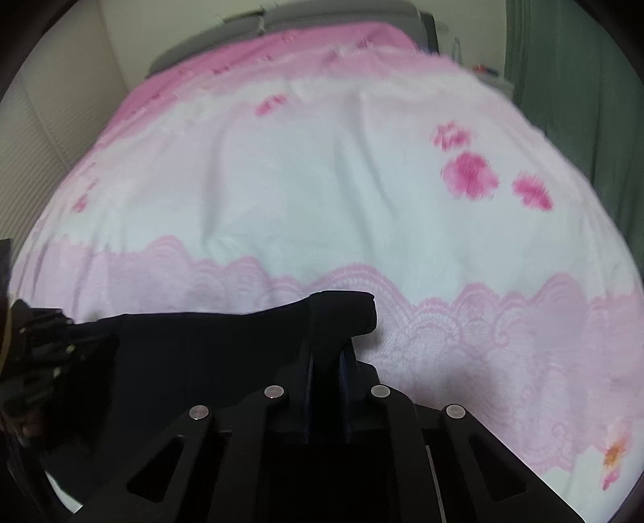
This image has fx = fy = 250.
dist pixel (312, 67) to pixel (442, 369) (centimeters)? 53.9 centimeters
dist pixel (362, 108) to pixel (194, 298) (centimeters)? 23.4 centimeters
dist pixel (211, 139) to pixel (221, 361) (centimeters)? 25.0 centimeters
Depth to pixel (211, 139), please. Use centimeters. 23.5 centimeters
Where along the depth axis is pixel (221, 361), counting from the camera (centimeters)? 11.9 centimeters
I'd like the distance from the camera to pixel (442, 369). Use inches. 3.9 inches
